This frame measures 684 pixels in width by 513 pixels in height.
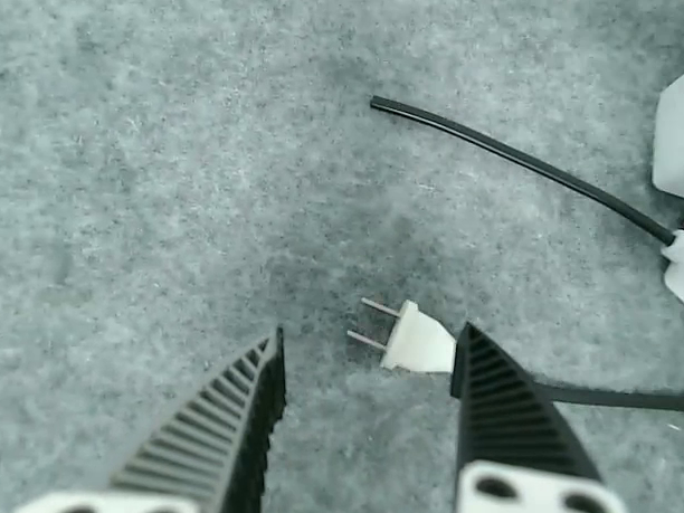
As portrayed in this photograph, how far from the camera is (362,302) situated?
18.2 cm

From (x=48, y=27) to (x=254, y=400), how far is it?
0.163m

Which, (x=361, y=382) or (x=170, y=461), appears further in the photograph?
(x=361, y=382)

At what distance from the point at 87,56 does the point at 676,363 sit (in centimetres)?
25.1

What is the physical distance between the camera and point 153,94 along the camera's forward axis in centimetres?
18.2

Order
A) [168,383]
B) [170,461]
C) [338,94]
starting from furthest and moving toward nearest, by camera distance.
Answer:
[338,94] → [168,383] → [170,461]

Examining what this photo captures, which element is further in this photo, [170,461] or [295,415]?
[295,415]

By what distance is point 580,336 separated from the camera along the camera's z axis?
0.640ft

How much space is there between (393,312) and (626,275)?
9.7 centimetres

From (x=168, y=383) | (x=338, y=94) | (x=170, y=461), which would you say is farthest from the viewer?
(x=338, y=94)

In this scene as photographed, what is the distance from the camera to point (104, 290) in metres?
0.167

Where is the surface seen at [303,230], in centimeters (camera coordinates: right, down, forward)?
(-1.4, -0.9, 18.3)

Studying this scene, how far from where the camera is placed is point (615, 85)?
8.59 inches

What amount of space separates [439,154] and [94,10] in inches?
5.46

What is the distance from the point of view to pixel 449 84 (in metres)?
0.204

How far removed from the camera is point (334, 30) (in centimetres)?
20.0

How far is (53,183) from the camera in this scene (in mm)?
171

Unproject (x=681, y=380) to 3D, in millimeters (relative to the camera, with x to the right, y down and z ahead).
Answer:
(133, 49, 200)

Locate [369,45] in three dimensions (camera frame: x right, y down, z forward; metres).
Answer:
(0.011, -0.084, 0.201)

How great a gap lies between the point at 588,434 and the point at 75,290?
189 millimetres

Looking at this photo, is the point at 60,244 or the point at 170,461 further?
the point at 60,244

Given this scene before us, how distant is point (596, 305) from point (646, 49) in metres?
0.119

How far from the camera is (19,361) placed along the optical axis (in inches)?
6.29
